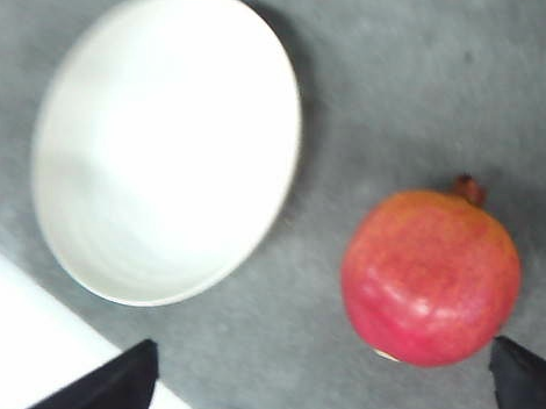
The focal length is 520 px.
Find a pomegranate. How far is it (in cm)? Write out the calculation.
Position in the image: (431, 265)
Endpoints: (348, 316), (509, 236)
Size in the image = √((509 - 348)² + (316 - 236)²) = 180 px
Real size ≈ 7.5 cm
Depth = focal length · real size / size in the image = 520 · 7.5 / 180 = 21.7 cm
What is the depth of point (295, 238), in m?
0.310
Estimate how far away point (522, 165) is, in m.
0.265
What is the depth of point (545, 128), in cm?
26.3
